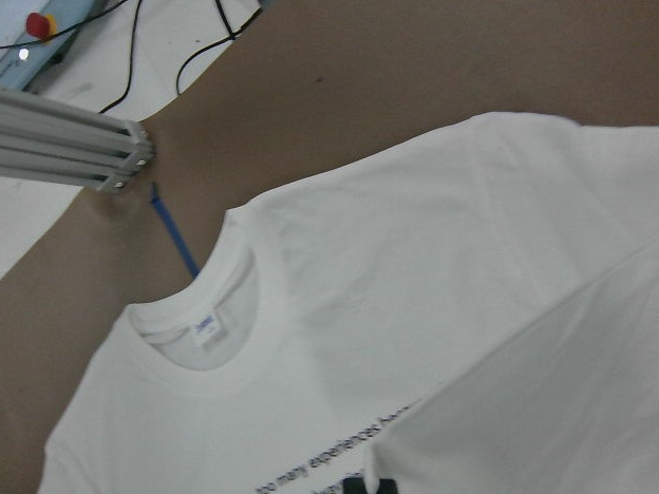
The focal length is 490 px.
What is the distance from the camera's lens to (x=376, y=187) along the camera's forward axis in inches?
13.91

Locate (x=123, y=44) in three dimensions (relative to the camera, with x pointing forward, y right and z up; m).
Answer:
(0.597, -0.254, 0.249)

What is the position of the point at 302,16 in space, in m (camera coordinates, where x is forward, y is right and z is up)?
(0.376, -0.021, 0.179)

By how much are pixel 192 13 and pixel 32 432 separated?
19.33 inches

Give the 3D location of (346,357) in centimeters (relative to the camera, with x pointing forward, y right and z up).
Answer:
(36.3, 1.3, -8.2)

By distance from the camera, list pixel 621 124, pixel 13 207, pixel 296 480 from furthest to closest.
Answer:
pixel 13 207
pixel 296 480
pixel 621 124

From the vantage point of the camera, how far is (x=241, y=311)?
15.92 inches

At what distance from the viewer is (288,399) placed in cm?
38.4

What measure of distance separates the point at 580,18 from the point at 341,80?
0.160m

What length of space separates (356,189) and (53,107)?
0.227 m

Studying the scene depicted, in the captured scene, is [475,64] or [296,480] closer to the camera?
[475,64]

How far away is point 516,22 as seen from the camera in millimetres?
313

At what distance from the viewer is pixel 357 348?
0.359 meters

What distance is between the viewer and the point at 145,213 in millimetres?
446

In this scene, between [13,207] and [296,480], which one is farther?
[13,207]

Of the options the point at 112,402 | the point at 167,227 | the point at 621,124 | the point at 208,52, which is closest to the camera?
the point at 621,124

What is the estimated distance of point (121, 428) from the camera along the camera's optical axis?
0.461 meters

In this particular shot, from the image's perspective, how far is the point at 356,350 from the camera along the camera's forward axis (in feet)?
1.180

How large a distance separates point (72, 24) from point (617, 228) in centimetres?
62.9

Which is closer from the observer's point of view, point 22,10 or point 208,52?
point 208,52

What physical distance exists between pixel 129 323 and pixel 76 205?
133mm

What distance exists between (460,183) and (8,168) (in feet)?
1.059

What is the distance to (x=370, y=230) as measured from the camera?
1.166 feet
